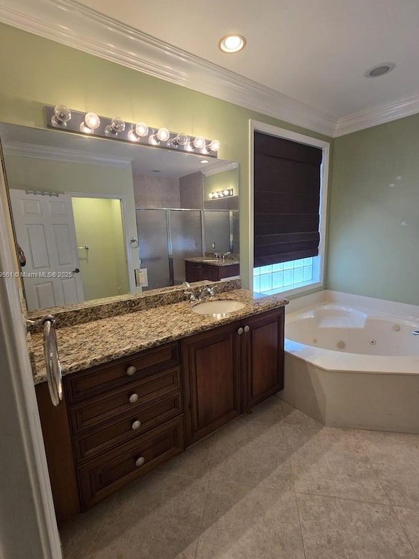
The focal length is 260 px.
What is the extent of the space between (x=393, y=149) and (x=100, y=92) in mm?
2649

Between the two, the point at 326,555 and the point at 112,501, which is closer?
the point at 326,555

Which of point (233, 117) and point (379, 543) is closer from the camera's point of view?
point (379, 543)

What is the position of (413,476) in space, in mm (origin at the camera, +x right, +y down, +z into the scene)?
(1161, 1119, 1491)

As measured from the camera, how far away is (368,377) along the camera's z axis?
70.3 inches

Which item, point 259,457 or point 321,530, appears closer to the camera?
point 321,530

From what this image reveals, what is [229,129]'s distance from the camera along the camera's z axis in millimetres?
2078

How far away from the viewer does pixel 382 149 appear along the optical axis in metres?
2.58

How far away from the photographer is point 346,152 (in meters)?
2.83

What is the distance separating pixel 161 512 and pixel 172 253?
1.50 meters

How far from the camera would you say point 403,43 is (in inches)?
63.2

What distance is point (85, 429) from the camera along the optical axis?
1.17 m

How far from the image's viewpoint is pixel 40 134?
4.33ft

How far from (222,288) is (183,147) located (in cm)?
113

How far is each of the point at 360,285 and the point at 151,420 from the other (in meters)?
2.65

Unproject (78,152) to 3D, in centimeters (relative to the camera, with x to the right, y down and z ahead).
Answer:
(-75, -73, 144)

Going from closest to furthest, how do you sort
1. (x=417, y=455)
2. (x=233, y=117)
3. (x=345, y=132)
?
(x=417, y=455)
(x=233, y=117)
(x=345, y=132)

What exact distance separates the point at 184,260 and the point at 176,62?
132cm

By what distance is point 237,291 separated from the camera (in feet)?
7.35

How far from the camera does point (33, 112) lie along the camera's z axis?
1.31 m

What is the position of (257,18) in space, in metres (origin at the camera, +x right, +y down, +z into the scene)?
(0.26, -1.42, 1.38)

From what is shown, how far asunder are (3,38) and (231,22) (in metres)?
1.16

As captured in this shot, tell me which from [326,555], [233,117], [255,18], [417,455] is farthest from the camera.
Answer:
[233,117]
